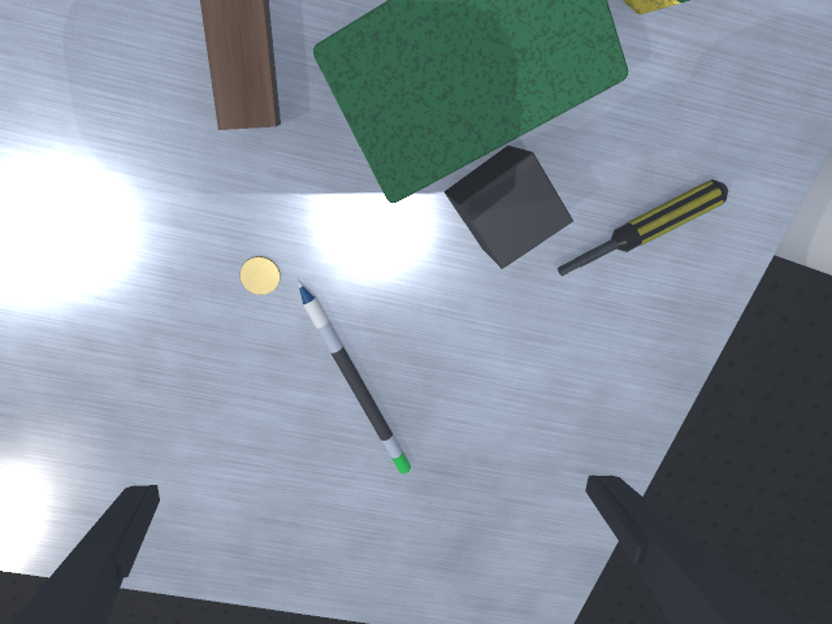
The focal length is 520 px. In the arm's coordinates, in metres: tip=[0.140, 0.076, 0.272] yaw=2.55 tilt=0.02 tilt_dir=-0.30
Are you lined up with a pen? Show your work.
Pen: at (354, 378)
Going straight down, the gripper lands at: (353, 260)
Error right in the image ≈ 0.000 m
Error up in the image ≈ -0.066 m
Image right, in the arm's axes = (cos(yaw), sin(yaw)) = (cos(2.55), sin(2.55)) = (-0.830, 0.558)
Image up, in the arm's axes = (-sin(yaw), cos(yaw)) = (-0.558, -0.830)
Move = error right × image right + error up × image up = 0.000 × (-0.830, 0.558) + (-0.066) × (-0.558, -0.830) = (0.037, 0.055) m
Goal = tip + move = (0.140, 0.076) + (0.037, 0.055) = (0.177, 0.131) m
Distance to move = √(0.037² + 0.055²) = 0.066 m
Lined up (within 0.02 m)? 0.066 ≥ 0.02, so no
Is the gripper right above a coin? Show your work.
Coin: at (260, 274)
Going straight down, the gripper lands at: (353, 260)
Error right in the image ≈ -0.050 m
Error up in the image ≈ -0.007 m
Image right, in the arm's axes = (cos(yaw), sin(yaw)) = (cos(2.55), sin(2.55)) = (-0.830, 0.558)
Image up, in the arm's axes = (-sin(yaw), cos(yaw)) = (-0.558, -0.830)
Move = error right × image right + error up × image up = -0.050 × (-0.830, 0.558) + (-0.007) × (-0.558, -0.830) = (0.045, -0.022) m
Goal = tip + move = (0.140, 0.076) + (0.045, -0.022) = (0.185, 0.054) m
Distance to move = √(0.045² + (-0.022)²) = 0.050 m
Lined up (within 0.02 m)? 0.050 ≥ 0.02, so no
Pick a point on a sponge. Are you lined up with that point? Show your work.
Sponge: at (463, 78)
Going straight down, the gripper lands at: (353, 260)
Error right in the image ≈ 0.042 m
Error up in the image ≈ 0.088 m
Image right, in the arm's axes = (cos(yaw), sin(yaw)) = (cos(2.55), sin(2.55)) = (-0.830, 0.558)
Image up, in the arm's axes = (-sin(yaw), cos(yaw)) = (-0.558, -0.830)
Move = error right × image right + error up × image up = 0.042 × (-0.830, 0.558) + 0.088 × (-0.558, -0.830) = (-0.084, -0.050) m
Goal = tip + move = (0.140, 0.076) + (-0.084, -0.050) = (0.056, 0.026) m
Distance to move = √((-0.084)² + (-0.050)²) = 0.098 m
Lined up (within 0.02 m)? 0.098 ≥ 0.02, so no
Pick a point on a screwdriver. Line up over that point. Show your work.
Screwdriver: at (657, 222)
Going straight down, the gripper lands at: (353, 260)
Error right in the image ≈ 0.148 m
Error up in the image ≈ 0.024 m
Image right, in the arm's axes = (cos(yaw), sin(yaw)) = (cos(2.55), sin(2.55)) = (-0.830, 0.558)
Image up, in the arm's axes = (-sin(yaw), cos(yaw)) = (-0.558, -0.830)
Move = error right × image right + error up × image up = 0.148 × (-0.830, 0.558) + 0.024 × (-0.558, -0.830) = (-0.136, 0.063) m
Goal = tip + move = (0.140, 0.076) + (-0.136, 0.063) = (0.004, 0.139) m
Distance to move = √((-0.136)² + 0.063²) = 0.150 m
Lined up before moving (within 0.02 m)? 0.150 ≥ 0.02, so no
